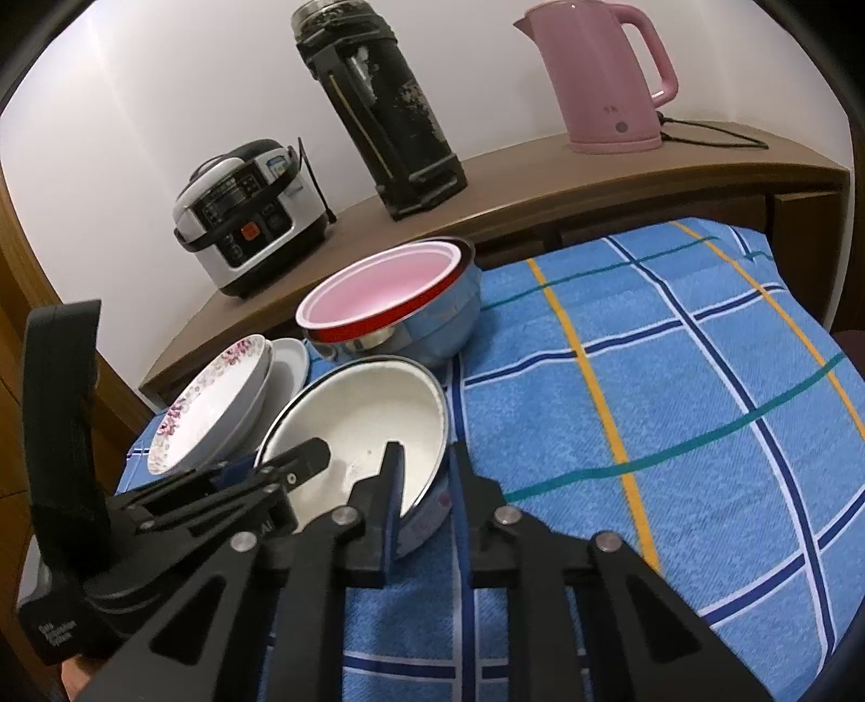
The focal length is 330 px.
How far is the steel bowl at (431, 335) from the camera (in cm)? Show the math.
Physical size ≈ 9.0 cm
Edges: (355, 359), (480, 271)
Apparent size = √((480 - 355)² + (359 - 271)²) = 153 px
Distance from the camera = focal length × physical size / apparent size = 330 × 9.0 / 153 = 19.4 cm
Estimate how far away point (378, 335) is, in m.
0.17
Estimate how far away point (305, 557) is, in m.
0.06
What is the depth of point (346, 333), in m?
0.17
